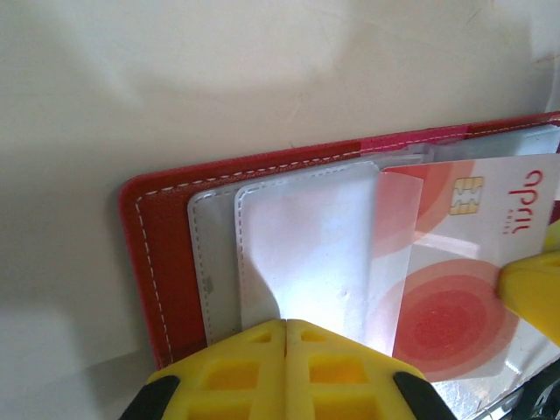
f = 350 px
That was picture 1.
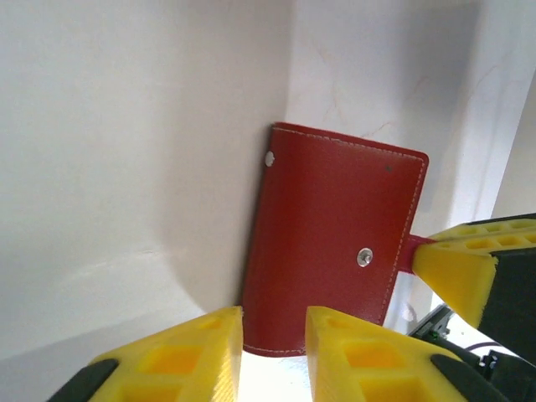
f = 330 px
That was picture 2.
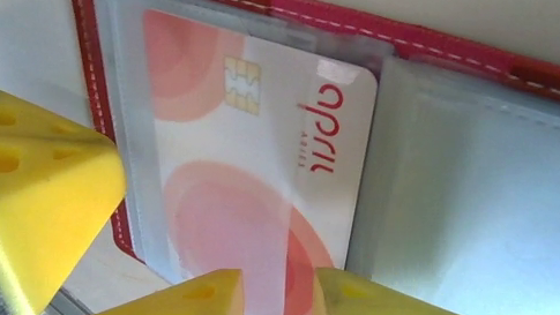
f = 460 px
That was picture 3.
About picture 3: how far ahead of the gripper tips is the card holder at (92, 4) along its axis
roughly 0.044 m

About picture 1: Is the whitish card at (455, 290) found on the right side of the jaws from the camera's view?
yep

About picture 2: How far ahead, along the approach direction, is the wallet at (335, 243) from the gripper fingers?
roughly 0.056 m

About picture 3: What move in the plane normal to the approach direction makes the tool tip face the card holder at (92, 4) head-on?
left 0.046 m; up 0.050 m

